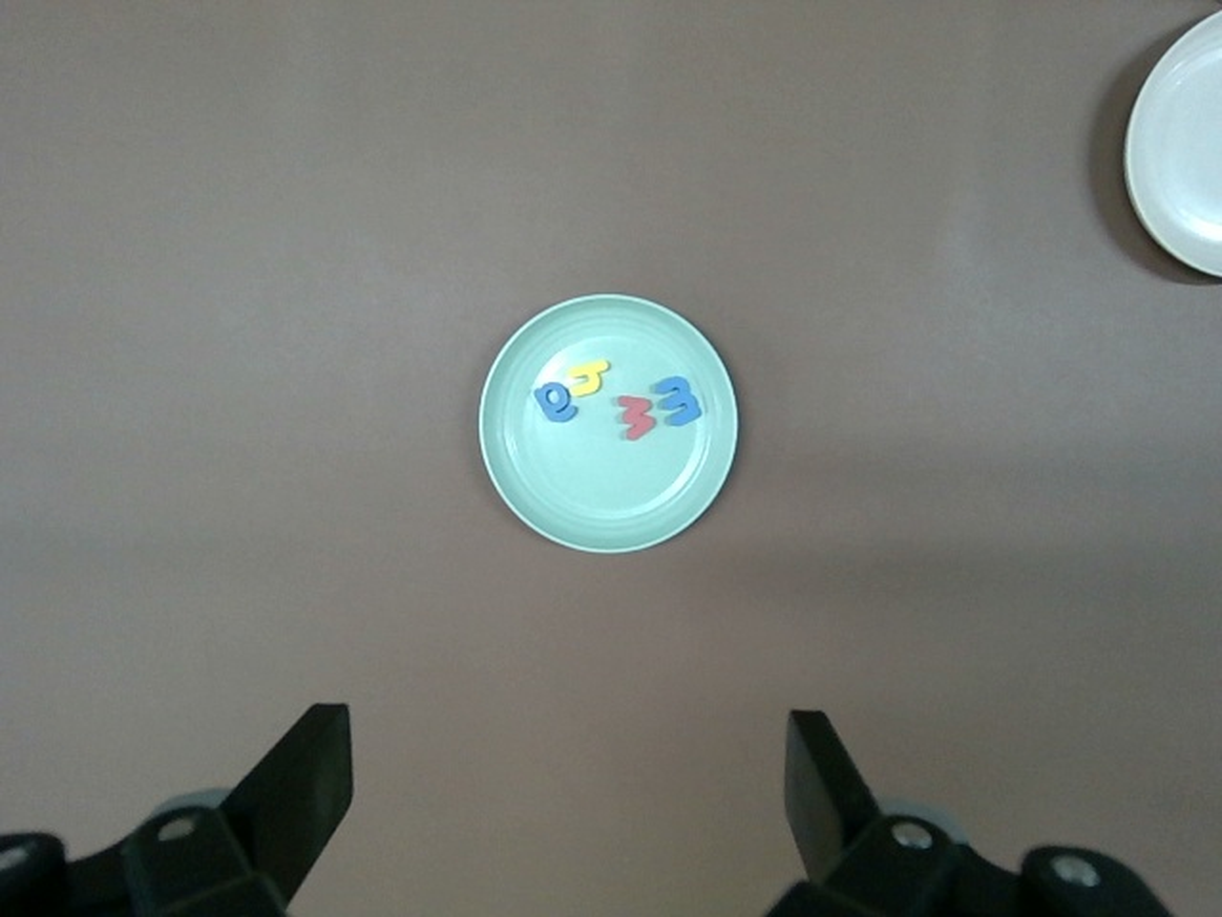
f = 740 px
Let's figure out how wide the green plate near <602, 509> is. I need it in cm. 20.1 cm
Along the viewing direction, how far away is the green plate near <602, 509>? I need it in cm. 59.4 cm
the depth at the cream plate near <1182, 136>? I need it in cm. 55.5 cm
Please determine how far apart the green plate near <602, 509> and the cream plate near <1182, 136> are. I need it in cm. 52.3 cm
